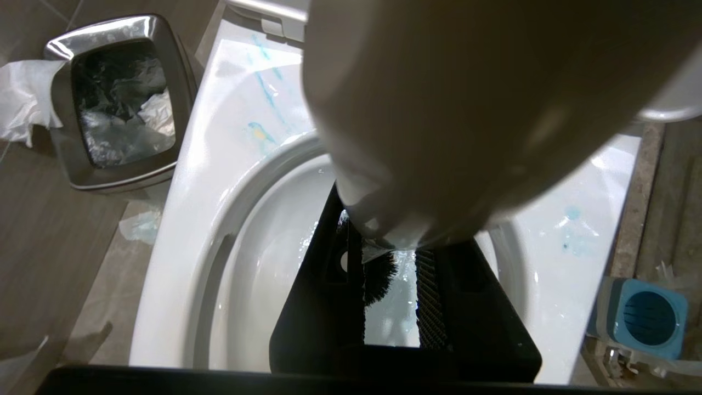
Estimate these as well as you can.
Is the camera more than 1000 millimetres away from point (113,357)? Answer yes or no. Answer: no
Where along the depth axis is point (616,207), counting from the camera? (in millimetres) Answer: approx. 322 millimetres
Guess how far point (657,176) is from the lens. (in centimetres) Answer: approx. 70 centimetres
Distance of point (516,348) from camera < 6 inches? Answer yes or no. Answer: yes
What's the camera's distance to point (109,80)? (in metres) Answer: approx. 0.54 metres
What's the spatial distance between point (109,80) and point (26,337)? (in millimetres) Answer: approx. 468 millimetres
